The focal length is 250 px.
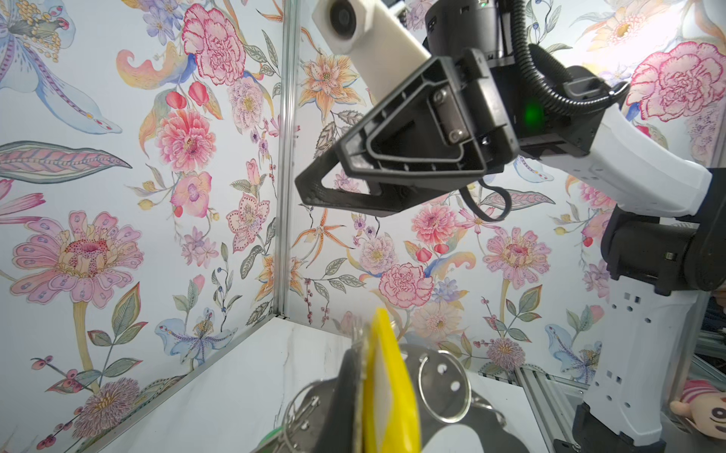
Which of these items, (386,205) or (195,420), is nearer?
(386,205)

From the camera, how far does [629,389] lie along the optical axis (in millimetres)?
327

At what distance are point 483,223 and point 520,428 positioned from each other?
41.8 centimetres

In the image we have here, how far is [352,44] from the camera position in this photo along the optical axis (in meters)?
0.168

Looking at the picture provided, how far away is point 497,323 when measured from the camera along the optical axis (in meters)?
0.694

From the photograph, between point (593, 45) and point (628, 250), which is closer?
point (628, 250)

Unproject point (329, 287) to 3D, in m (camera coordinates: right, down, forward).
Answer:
(-0.099, 0.208, 0.842)

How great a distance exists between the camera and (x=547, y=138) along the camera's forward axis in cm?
21.7

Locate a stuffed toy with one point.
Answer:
(703, 408)

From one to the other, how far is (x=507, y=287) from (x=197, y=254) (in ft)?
2.548

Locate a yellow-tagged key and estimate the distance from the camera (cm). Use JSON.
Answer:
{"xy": [388, 392], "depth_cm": 6.8}

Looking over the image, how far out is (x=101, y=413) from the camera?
435 mm

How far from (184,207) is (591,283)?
0.957 meters

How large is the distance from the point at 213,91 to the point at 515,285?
865mm

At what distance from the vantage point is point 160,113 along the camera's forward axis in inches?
18.64

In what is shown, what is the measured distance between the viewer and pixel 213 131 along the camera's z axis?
58.6cm

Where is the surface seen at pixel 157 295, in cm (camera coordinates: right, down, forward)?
(-40.1, 14.0, 50.4)

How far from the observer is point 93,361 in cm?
41.6

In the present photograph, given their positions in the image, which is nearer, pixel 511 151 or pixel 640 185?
pixel 511 151
